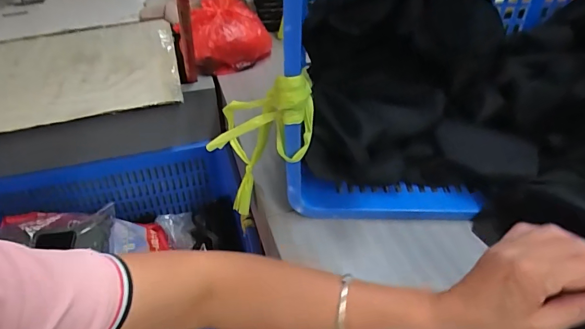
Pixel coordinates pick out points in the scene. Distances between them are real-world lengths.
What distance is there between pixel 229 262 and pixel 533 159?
39.4 cm

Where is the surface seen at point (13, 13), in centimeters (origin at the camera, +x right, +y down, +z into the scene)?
(-86.7, -47.1, 114.9)

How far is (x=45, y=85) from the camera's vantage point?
0.802m

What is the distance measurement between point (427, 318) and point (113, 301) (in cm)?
24.9

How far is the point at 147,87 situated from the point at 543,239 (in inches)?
27.58

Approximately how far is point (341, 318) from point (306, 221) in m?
0.196

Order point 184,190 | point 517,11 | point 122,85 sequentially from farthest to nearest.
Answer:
point 184,190, point 122,85, point 517,11

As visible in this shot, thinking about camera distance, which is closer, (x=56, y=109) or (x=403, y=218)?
(x=403, y=218)

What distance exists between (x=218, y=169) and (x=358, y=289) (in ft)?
1.972

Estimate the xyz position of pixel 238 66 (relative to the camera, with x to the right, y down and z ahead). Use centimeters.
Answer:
(-12.0, -21.4, 85.0)

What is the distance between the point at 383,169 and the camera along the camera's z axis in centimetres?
54.8

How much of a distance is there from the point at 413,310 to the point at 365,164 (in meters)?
0.220

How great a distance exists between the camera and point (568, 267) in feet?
1.015

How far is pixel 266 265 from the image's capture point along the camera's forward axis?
37.1 cm

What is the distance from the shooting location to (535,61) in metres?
0.600

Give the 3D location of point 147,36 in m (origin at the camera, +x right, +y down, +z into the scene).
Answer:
(-0.382, -0.337, 1.007)

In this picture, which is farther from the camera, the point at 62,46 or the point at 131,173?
the point at 62,46

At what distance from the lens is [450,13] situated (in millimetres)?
541

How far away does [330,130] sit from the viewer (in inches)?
20.22

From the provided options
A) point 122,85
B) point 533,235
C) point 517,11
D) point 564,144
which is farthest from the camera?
point 122,85

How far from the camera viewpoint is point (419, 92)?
0.570 meters

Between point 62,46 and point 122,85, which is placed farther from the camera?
point 62,46

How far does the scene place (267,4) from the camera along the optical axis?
96.0cm
